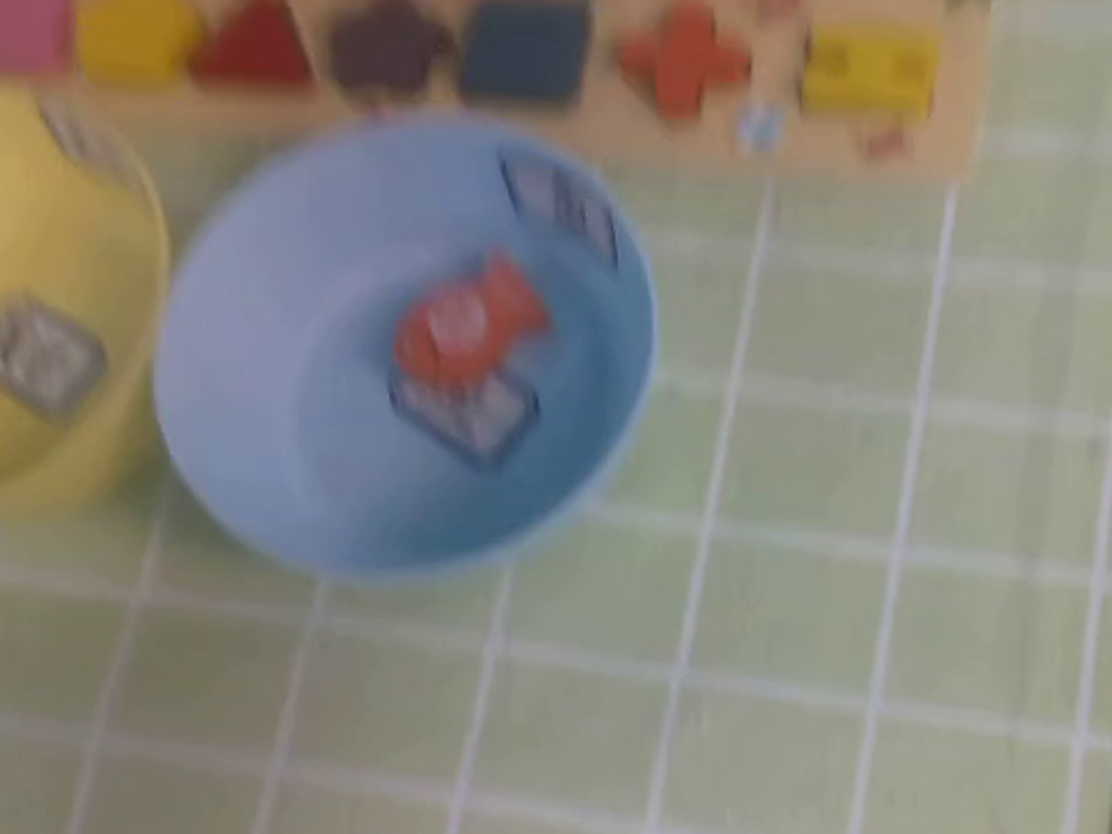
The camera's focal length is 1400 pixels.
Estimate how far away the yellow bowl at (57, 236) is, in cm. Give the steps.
True size ≈ 11.2 cm
Edge pixels: (58, 103), (58, 506)
Size in pixels = 506 − 103 = 403 px
Distance = focal length × true size / size in pixels = 1400 × 11.2 / 403 = 38.9 cm
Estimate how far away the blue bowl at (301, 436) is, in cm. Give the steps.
True size ≈ 12.7 cm
Edge pixels: (154, 390), (653, 310)
Size in pixels = √((653 − 154)² + (390 − 310)²) = 505 px
Distance = focal length × true size / size in pixels = 1400 × 12.7 / 505 = 35.2 cm
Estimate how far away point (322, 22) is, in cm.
41.5
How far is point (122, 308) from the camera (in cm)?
39.4
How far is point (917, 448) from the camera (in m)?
0.356
